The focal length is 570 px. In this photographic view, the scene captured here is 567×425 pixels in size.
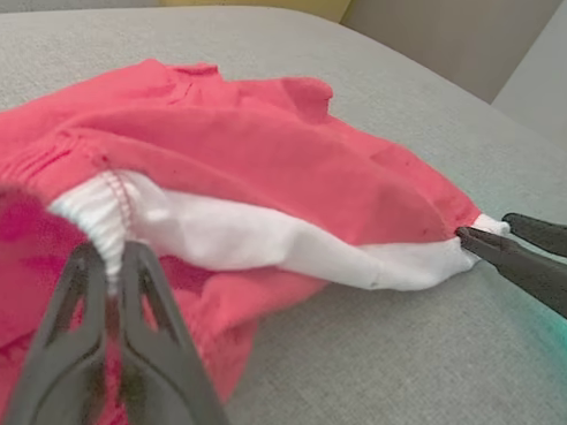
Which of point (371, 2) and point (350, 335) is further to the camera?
point (371, 2)

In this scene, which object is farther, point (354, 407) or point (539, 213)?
point (539, 213)

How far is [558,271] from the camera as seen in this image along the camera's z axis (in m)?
0.287

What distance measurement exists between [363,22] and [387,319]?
0.759 meters

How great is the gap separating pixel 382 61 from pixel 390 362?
15.24 inches

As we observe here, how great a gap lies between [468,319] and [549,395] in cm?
4.4

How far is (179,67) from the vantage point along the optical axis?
308 millimetres

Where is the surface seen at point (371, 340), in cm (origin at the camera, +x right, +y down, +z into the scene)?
(3.4, 5.2, 24.6)

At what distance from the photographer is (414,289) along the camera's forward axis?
0.280 m

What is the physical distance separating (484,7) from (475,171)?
497 mm

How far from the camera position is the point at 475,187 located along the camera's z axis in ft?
1.366

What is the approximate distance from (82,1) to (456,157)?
40.7 cm

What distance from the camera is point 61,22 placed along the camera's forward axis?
0.380 meters

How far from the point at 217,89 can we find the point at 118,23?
0.166 meters

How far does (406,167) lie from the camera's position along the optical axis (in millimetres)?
343

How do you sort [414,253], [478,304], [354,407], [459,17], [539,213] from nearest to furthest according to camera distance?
[354,407], [414,253], [478,304], [539,213], [459,17]

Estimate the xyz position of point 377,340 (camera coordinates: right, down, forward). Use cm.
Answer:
(3.6, 5.2, 24.8)

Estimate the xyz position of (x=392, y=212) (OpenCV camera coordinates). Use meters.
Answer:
(0.040, 0.000, 0.243)

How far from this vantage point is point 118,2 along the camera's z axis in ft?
2.066

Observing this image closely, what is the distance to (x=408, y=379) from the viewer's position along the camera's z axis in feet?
0.791

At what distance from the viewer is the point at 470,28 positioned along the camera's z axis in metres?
0.866

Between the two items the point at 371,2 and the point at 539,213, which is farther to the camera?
the point at 371,2

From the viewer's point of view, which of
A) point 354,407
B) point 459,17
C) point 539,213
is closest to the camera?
point 354,407
